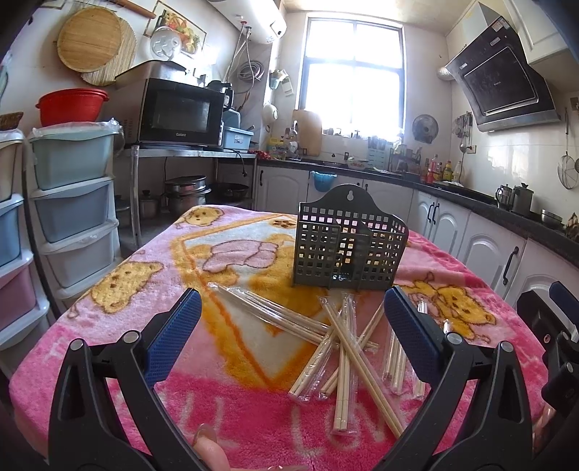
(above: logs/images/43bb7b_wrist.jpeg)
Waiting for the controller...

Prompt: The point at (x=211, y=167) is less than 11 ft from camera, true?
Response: yes

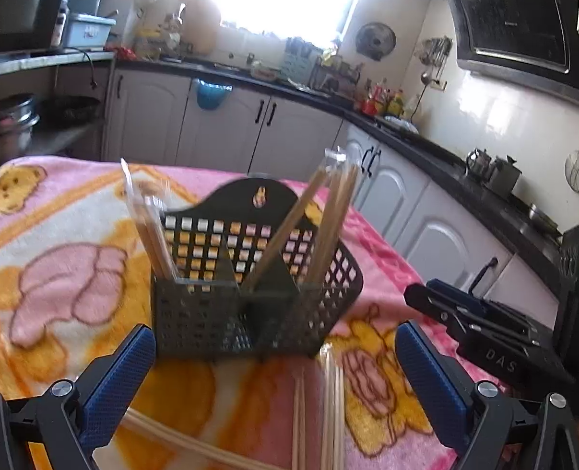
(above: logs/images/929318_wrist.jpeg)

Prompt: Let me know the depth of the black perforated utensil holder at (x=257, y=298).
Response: 0.7 ft

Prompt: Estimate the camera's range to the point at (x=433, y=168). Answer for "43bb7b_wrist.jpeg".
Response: 5.2 ft

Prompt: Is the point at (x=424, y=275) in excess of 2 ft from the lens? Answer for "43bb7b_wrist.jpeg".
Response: no

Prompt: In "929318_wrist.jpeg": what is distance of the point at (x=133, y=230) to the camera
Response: 1.2 ft

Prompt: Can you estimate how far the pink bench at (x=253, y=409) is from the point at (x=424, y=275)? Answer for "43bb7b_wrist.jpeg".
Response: 1.3 ft

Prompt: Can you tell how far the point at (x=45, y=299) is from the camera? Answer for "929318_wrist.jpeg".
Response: 0.8 ft

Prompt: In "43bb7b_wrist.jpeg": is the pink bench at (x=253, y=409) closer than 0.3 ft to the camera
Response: no

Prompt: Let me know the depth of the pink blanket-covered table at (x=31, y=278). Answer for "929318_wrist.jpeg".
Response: 0.8 ft

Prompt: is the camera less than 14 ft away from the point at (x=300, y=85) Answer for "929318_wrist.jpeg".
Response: yes

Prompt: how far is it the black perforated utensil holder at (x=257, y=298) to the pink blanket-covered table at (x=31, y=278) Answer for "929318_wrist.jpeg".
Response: 0.9 ft

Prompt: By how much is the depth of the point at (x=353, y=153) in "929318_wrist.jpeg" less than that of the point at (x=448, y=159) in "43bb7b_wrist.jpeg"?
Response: 1.3 ft

